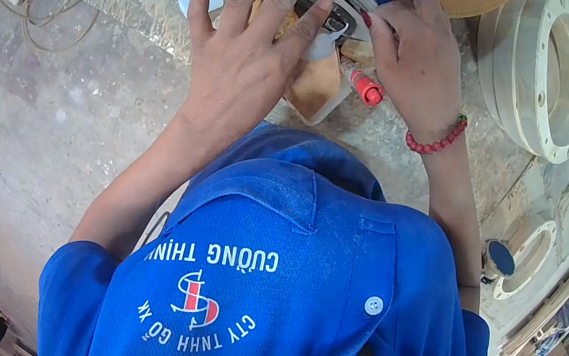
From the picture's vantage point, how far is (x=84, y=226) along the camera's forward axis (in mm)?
231

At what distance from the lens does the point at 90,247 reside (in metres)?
0.193

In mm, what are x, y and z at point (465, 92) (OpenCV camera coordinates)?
(311, -143, 383)

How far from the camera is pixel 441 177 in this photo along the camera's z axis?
0.713 feet

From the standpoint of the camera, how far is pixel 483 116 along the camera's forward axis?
41.0 cm

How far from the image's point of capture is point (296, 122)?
1.242ft

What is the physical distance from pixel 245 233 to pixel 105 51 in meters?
1.271

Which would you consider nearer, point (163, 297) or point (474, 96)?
point (163, 297)

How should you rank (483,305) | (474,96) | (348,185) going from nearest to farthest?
(348,185), (474,96), (483,305)

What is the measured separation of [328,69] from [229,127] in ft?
0.499

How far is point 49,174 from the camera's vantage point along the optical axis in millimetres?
1160

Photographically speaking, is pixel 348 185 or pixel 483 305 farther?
pixel 483 305

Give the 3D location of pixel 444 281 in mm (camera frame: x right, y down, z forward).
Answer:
(125, 77, 178)

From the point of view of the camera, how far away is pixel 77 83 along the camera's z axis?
99.7 cm

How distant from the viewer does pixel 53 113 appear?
1025 mm

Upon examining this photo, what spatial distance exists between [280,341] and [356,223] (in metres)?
0.091

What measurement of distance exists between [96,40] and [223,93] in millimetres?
1218

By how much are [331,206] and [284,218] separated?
0.119 ft

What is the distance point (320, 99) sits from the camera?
12.20 inches

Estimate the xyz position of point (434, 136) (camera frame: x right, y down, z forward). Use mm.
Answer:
(121, -33, 198)

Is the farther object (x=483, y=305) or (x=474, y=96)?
(x=483, y=305)

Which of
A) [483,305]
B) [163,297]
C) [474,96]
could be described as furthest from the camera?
[483,305]

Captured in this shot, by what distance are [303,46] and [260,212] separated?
0.134 meters
